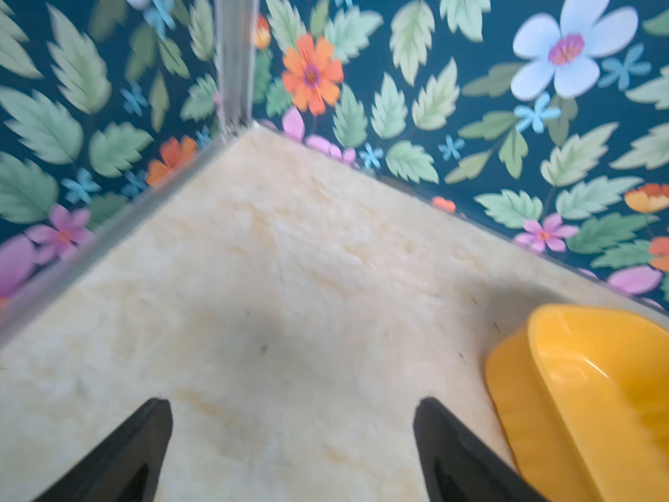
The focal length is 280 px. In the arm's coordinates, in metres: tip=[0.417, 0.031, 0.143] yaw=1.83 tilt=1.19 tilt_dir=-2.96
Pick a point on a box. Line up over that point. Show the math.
Box: at (604, 391)
Going straight down, the gripper lands at: (262, 460)
Error right in the picture ≈ 0.326 m
Error up in the picture ≈ 0.057 m
Picture right, in the arm's axes = (cos(yaw), sin(yaw)) = (cos(1.83), sin(1.83)) = (-0.256, 0.967)
Picture up, in the arm's axes = (-sin(yaw), cos(yaw)) = (-0.967, -0.256)
Move = error right × picture right + error up × picture up = 0.326 × (-0.256, 0.967) + 0.057 × (-0.967, -0.256) = (-0.139, 0.301) m
New position = tip + move = (0.417, 0.031) + (-0.139, 0.301) = (0.278, 0.332) m
Length of the move = √((-0.139)² + 0.301²) = 0.332 m
Lined up before the move (within 0.02 m)? 0.332 ≥ 0.02, so no
